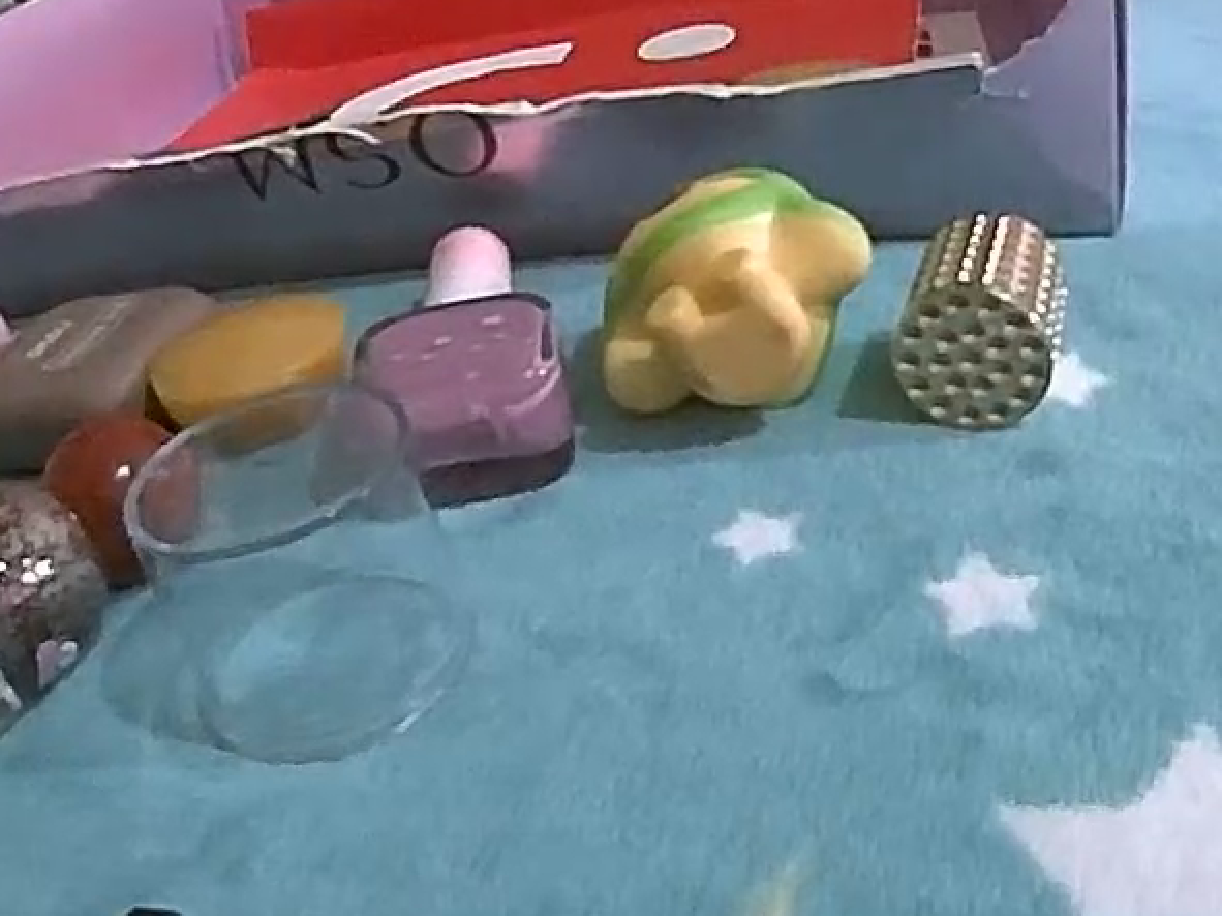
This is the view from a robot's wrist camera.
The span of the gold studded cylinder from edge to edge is 2.4 cm.
